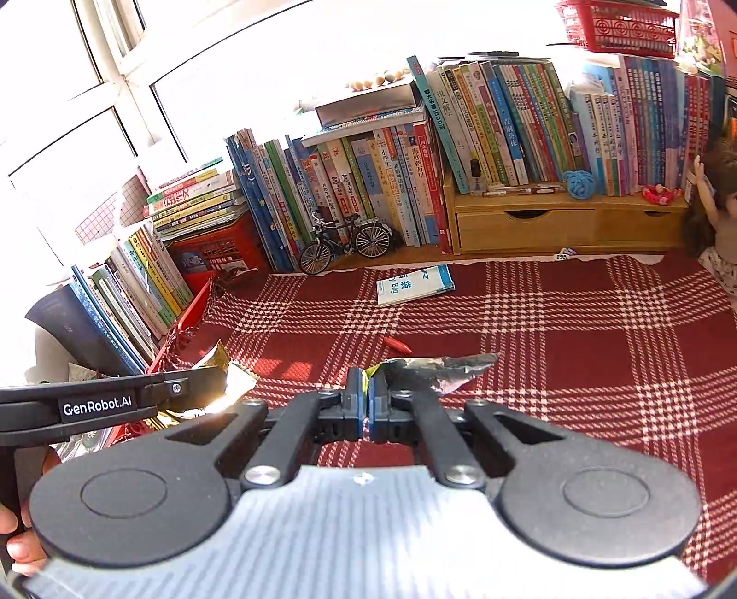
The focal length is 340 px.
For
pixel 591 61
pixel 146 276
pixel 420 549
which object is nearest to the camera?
pixel 420 549

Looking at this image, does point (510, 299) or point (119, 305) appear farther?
point (119, 305)

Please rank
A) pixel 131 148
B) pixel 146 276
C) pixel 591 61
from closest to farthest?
pixel 591 61 → pixel 146 276 → pixel 131 148

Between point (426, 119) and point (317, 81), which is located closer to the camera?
point (426, 119)

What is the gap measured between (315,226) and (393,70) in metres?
0.32

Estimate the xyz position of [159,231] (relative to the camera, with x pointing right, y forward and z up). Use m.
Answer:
(-0.461, 0.667, 0.139)

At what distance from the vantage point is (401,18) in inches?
19.20

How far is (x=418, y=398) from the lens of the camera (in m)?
0.10

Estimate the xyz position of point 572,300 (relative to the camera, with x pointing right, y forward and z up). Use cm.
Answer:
(29.5, 42.2, -1.0)

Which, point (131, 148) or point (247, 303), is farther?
point (131, 148)

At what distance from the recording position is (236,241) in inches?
24.91

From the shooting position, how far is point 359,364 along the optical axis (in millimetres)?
454

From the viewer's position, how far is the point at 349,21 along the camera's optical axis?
0.51 metres

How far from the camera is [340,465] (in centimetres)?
35.1

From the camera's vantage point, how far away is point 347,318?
1.724ft

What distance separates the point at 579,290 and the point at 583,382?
6.17 inches

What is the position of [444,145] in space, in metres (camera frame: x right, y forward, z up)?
(0.127, 0.495, 0.232)

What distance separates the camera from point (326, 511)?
0.05 meters

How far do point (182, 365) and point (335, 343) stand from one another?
10.63 inches

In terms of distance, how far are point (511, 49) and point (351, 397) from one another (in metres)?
0.55

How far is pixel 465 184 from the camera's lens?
0.53 meters

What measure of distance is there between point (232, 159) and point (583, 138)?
23.18 inches

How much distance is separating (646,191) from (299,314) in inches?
24.69
